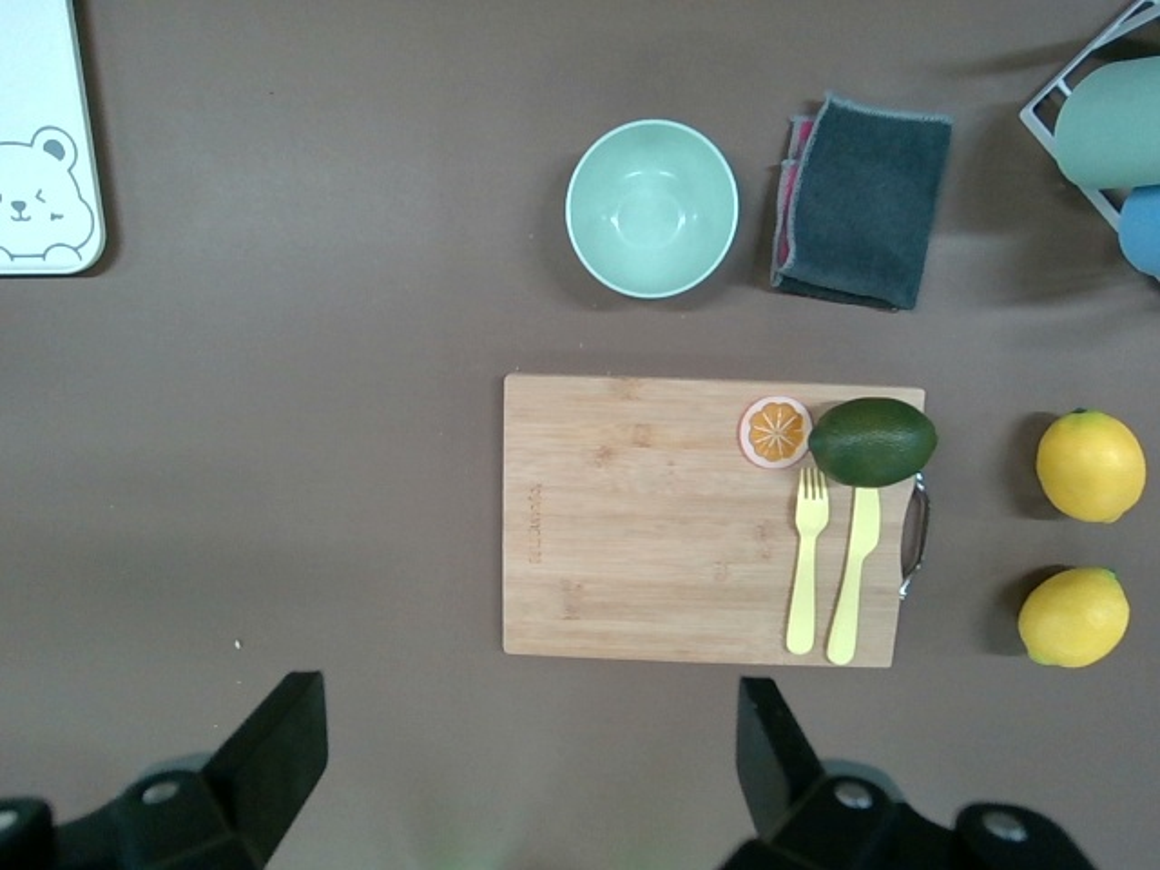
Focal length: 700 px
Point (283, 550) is 0 cm above the tabletop.
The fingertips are 41 cm off the tabletop.
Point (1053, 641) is 5 cm above the tabletop.
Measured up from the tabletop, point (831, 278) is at 3 cm.
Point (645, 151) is 3 cm above the tabletop.
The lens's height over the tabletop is 56 cm.
